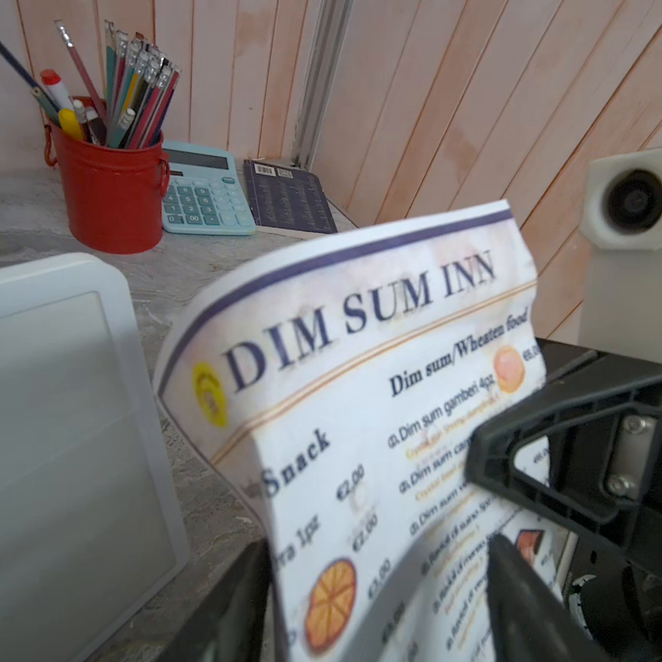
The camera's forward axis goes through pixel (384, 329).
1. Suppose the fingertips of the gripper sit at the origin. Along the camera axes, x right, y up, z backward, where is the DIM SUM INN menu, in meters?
(-0.009, 0.046, 0.015)
